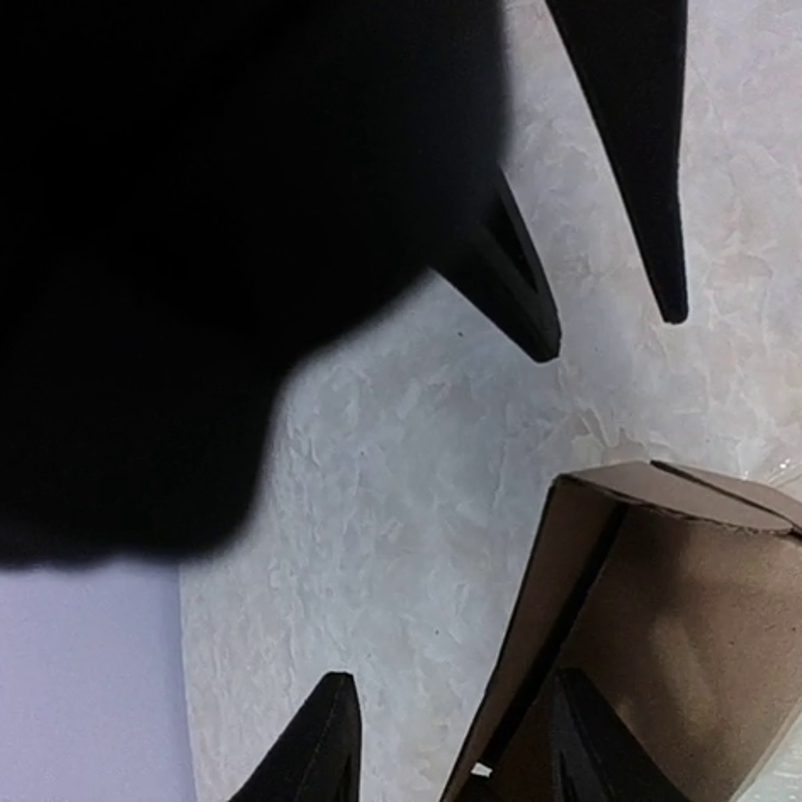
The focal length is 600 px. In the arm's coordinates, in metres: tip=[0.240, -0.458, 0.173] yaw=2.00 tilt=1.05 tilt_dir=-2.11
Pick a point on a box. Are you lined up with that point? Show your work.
Box: pixel (700, 593)
Where the gripper would land if it went straight down: (620, 657)
Offset right in the image ≈ 0.023 m
Offset up in the image ≈ 0.014 m
Image right, in the arm's axes = (cos(yaw), sin(yaw)) = (cos(2.00), sin(2.00)) = (-0.416, 0.909)
Image up, in the arm's axes = (-sin(yaw), cos(yaw)) = (-0.909, -0.416)
Move = offset right * image right + offset up * image up = 0.023 * (-0.416, 0.909) + 0.014 * (-0.909, -0.416) = (-0.022, 0.015) m
Target = tip + move = (0.240, -0.458) + (-0.022, 0.015) = (0.218, -0.443) m
Length of the move = sqrt((-0.022)^2 + 0.015^2) = 0.027 m
Lined up (within 0.02 m)? 0.027 >= 0.02, so no
